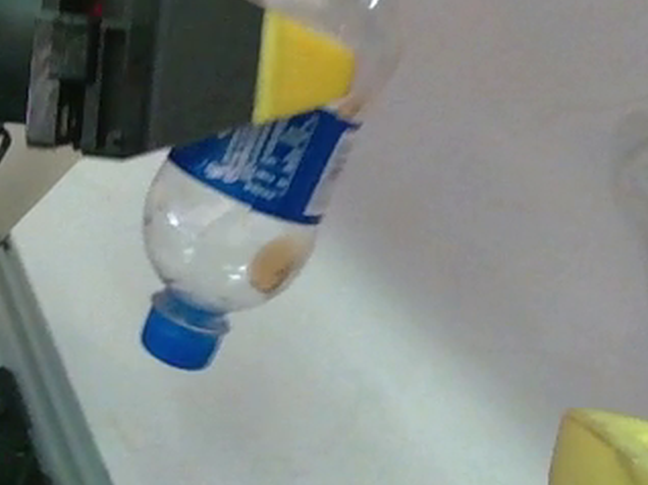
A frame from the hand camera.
Check: the blue-labelled bottle at pixel 245,184 nearer than 10 cm to camera? (yes/no) Answer: No
What is the depth value of the point at 481,406 (cm)? Tell me briefly. Answer: Close to 42.8 cm.
How far does the point at 125,72 lie from the point of view of this shot (cm)? Tell me briefly. Answer: About 24.3 cm from the camera.
Now find how far the point at 180,92 is from the blue-labelled bottle at pixel 245,184. I need it in cm. Tell me briefly. Answer: Around 4.1 cm.
What is the Euclidean distance between the point at 237,60 and the point at 445,100 (cm)? Tell me briefly. Answer: It comes to 31.8 cm.
From where the camera stands, is the point at 237,60 or the point at 445,100 closer? Tell me briefly. Answer: The point at 237,60 sits closer.
What depth does the camera see the point at 98,416 at (cm)? Tell me briefly. Answer: 56.3 cm, roughly.
